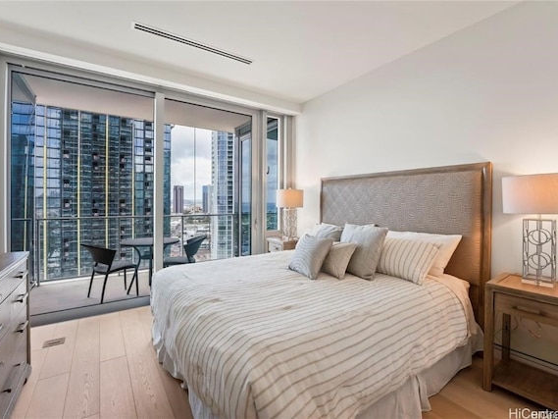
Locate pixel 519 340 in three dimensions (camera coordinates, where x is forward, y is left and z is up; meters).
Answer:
(2.20, -1.87, -1.01)

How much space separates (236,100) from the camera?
12.5 ft

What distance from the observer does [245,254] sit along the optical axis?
4.40 m

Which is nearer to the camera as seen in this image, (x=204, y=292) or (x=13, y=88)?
(x=204, y=292)

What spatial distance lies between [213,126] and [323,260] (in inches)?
119

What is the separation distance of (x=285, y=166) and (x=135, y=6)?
279 cm

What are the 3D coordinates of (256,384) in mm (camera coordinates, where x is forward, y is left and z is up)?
(1049, 86, -655)

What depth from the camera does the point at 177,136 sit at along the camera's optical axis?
3975 millimetres

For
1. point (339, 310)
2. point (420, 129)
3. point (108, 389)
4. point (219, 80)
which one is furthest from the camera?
point (219, 80)

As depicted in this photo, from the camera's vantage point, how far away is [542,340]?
2075 millimetres

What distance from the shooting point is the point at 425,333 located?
5.52 feet

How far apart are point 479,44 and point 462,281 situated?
201 centimetres

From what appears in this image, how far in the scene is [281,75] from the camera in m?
3.36

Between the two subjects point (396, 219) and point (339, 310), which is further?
point (396, 219)

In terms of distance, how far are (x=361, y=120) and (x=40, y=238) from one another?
461 centimetres

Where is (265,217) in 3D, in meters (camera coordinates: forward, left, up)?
(4.30, 0.22, -0.12)

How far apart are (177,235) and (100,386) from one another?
2834mm

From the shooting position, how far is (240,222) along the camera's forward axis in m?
4.43

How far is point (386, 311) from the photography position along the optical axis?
1.63 m

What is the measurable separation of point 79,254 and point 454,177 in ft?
16.2

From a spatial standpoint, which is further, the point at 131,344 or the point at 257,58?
the point at 257,58

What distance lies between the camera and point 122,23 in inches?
93.1

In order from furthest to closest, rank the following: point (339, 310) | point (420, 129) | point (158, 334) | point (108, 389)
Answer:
point (420, 129) > point (158, 334) > point (108, 389) > point (339, 310)
